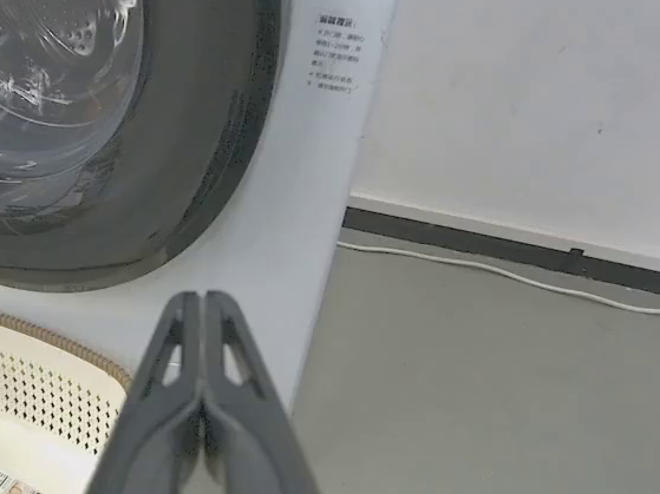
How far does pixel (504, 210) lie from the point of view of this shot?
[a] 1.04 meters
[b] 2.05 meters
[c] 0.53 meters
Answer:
[a] 1.04 meters
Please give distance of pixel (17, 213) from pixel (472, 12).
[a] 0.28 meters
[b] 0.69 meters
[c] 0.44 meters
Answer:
[b] 0.69 meters
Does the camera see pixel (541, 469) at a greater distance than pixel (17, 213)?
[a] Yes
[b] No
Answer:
[a] Yes
